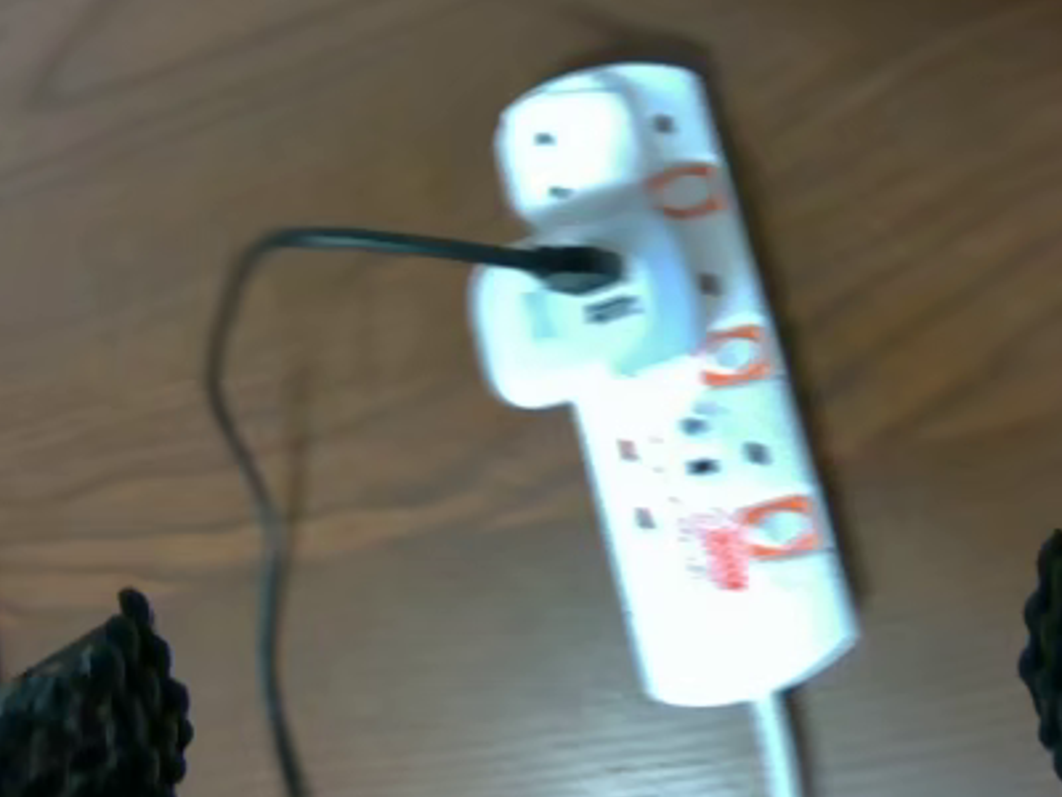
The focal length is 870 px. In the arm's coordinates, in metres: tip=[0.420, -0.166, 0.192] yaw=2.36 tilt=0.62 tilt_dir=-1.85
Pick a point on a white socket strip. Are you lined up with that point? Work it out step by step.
White socket strip: pixel (723, 551)
Where the gripper would land, going straight down: (764, 518)
Offset right in the image ≈ -0.013 m
Offset up in the image ≈ -0.010 m
Image right, in the arm's axes = (cos(yaw), sin(yaw)) = (cos(2.36), sin(2.36)) = (-0.710, 0.704)
Image up, in the arm's axes = (-sin(yaw), cos(yaw)) = (-0.704, -0.710)
Move = offset right × image right + offset up × image up = -0.013 × (-0.710, 0.704) + (-0.010) × (-0.704, -0.710) = (0.016, -0.002) m
Goal = tip + move = (0.420, -0.166) + (0.016, -0.002) = (0.436, -0.168) m
Distance to move = √(0.016² + (-0.002)²) = 0.016 m
Lined up (within 0.02 m)? 0.016 < 0.02, so yes
